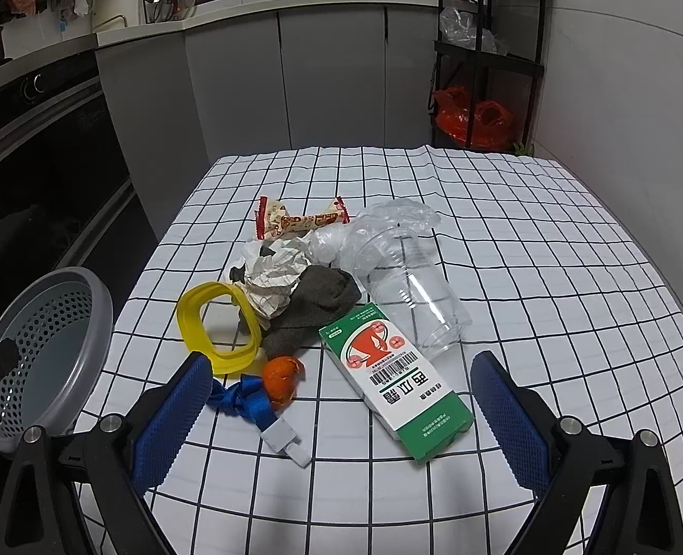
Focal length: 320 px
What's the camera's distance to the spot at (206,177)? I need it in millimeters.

518

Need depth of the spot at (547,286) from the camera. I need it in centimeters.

29.6

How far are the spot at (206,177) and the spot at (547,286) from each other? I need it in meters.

0.550

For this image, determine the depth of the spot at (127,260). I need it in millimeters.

696

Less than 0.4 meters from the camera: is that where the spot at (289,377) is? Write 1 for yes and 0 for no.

1

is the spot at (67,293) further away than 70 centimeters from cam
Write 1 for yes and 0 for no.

0

